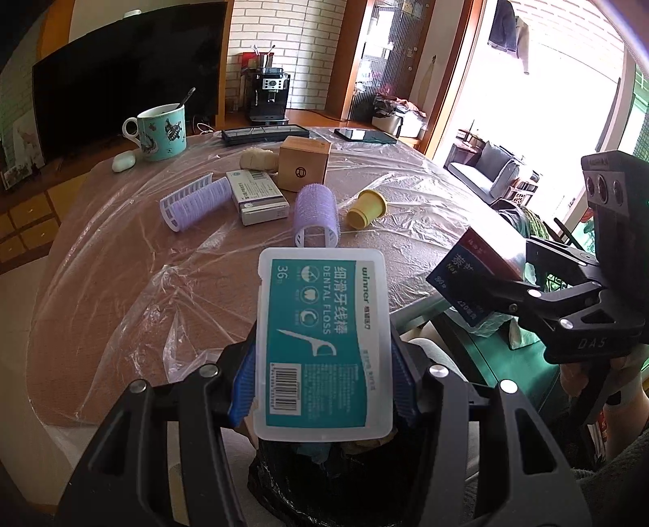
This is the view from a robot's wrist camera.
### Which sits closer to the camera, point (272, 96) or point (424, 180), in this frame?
Point (424, 180).

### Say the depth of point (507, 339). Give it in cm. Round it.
Around 92 cm.

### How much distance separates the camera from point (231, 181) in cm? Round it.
Around 26 cm.

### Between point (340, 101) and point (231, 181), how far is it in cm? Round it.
Around 164 cm.

